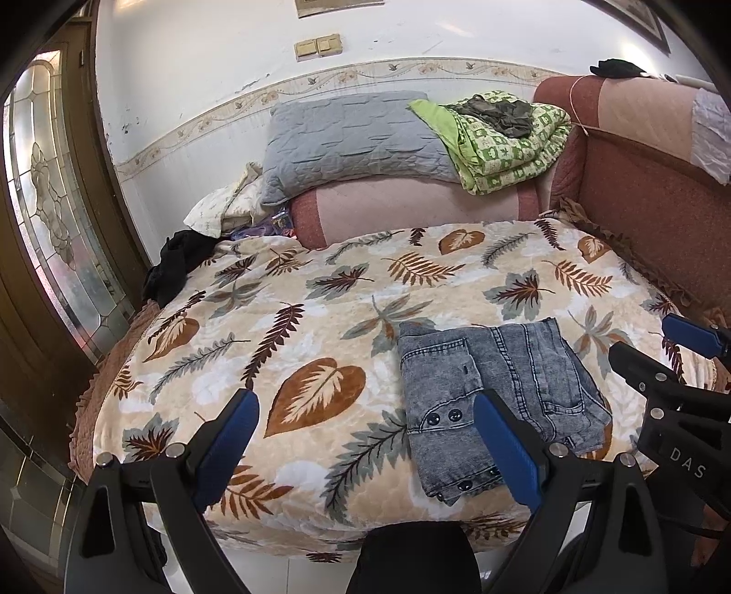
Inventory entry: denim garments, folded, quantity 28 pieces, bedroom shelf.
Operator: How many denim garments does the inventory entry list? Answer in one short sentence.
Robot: The entry lists 28 pieces.
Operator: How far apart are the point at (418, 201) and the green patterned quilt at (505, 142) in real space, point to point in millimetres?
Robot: They're about 314 mm apart.
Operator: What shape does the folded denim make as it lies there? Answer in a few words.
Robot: Roughly rectangular
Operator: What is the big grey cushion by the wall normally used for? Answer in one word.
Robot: Sleeping
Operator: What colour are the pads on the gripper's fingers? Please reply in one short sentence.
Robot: The pads are blue.
